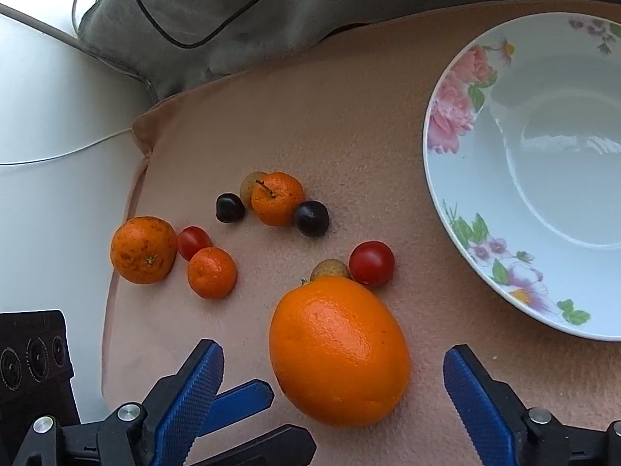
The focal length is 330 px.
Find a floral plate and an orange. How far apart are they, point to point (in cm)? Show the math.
Floral plate: pixel (581, 161), depth ≈ 12.8 cm
Orange: pixel (338, 349), depth ≈ 13.0 cm
Offset across the image ≈ 15.4 cm
Depth offset = 13.0 - 12.8 = 0.2 cm
Straight-line distance = √(offset across the image² + depth offset²) = √(15.4² + 0.2²) = 15.4 cm
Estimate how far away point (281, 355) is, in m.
0.141
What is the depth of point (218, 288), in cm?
24.4
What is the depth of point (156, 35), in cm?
26.3
